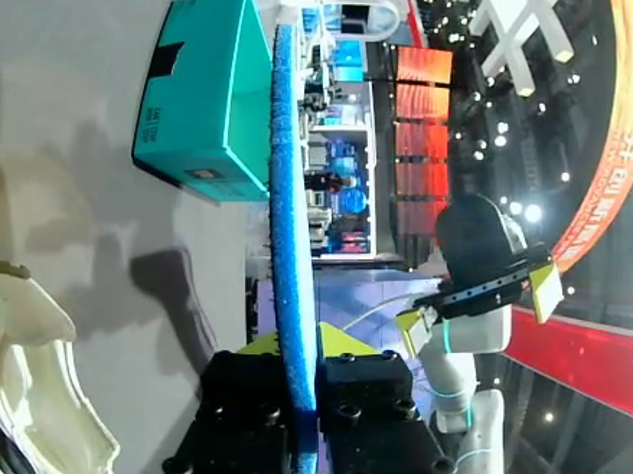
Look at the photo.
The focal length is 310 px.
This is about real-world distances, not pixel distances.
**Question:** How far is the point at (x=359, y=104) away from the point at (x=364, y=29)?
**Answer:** About 6.1 ft

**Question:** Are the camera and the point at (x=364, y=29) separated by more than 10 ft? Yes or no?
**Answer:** Yes

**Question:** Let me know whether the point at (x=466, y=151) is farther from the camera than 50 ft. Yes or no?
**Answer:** No

